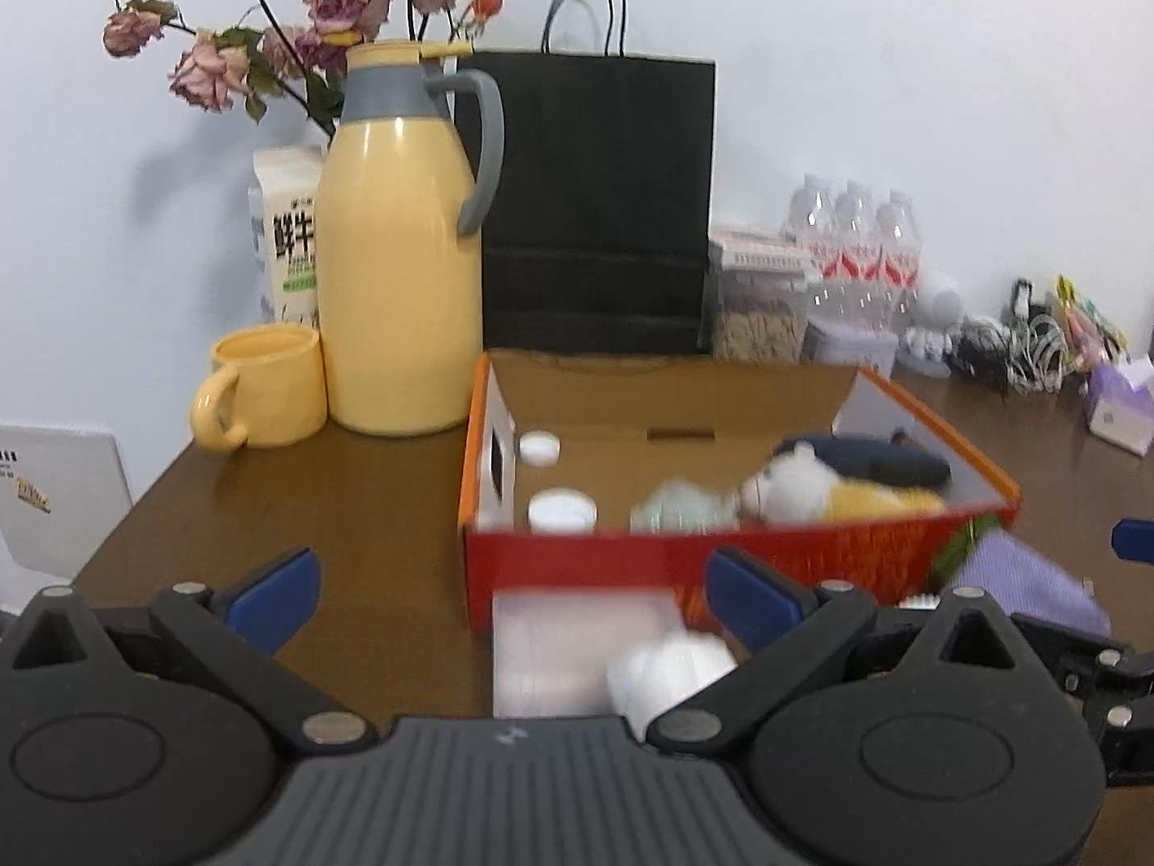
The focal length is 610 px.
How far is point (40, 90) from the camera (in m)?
0.58
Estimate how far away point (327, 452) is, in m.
0.46
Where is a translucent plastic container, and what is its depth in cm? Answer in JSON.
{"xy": [767, 278], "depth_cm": 54.4}
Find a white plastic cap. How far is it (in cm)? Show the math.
Pixel: (555, 509)
Edge pixels: (528, 510), (596, 510)
Apparent size = 596 - 528 = 68 px
True size ≈ 4.0 cm
Depth = focal length · true size / apparent size = 610 · 4.0 / 68 = 35.9 cm
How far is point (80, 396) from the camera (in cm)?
77.1
